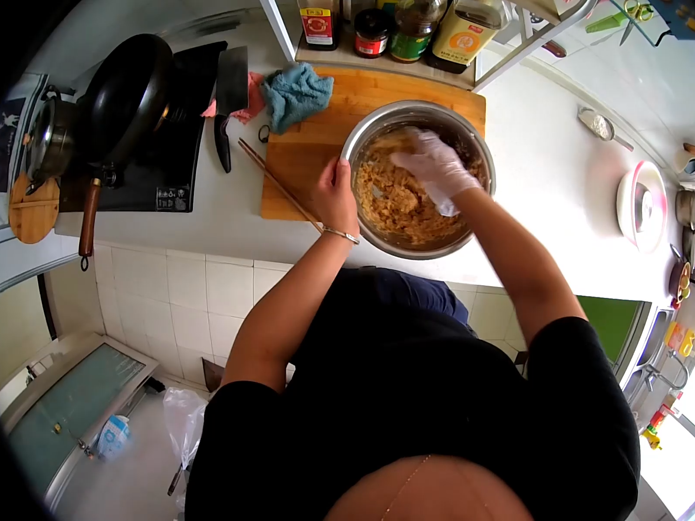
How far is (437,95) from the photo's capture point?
17.39 inches

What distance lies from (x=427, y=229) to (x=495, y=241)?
0.587ft

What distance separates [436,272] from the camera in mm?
549

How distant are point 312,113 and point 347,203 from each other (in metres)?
0.232

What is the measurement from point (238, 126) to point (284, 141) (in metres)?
0.117

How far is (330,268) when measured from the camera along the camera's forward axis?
1.199ft

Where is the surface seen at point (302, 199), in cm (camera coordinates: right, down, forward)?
(-8.7, -11.4, 49.3)

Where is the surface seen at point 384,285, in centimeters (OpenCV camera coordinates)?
(5.6, 3.8, 40.0)

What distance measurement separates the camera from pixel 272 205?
0.500 m

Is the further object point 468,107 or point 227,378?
point 468,107

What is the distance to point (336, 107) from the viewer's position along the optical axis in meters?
0.456

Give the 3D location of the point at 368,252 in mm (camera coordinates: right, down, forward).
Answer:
(44, -17, 552)

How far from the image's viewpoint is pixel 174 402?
877 mm

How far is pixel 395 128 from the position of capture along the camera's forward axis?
43.5cm

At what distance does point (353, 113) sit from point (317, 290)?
1.129ft

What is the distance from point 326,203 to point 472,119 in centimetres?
36.0

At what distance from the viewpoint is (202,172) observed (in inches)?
20.19

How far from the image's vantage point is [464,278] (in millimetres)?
545

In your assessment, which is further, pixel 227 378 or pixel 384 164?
pixel 384 164

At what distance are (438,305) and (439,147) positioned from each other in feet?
0.817
